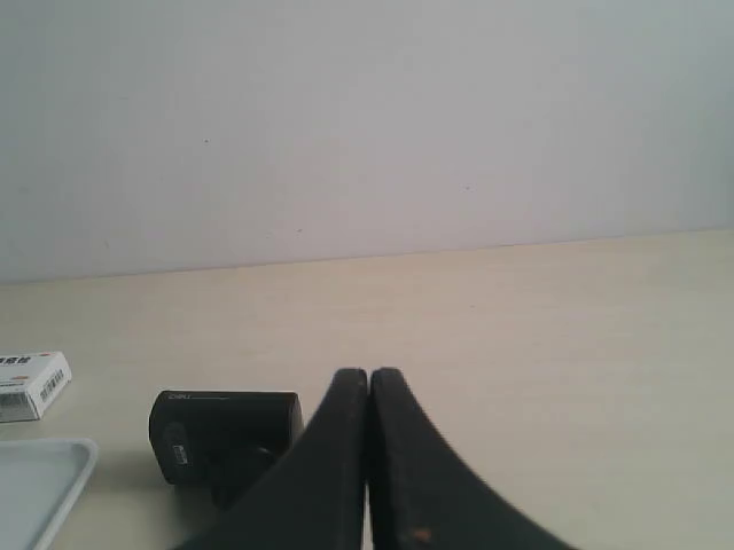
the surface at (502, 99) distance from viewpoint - 62.9 cm
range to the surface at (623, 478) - 36.6 cm
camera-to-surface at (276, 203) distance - 68.4 cm
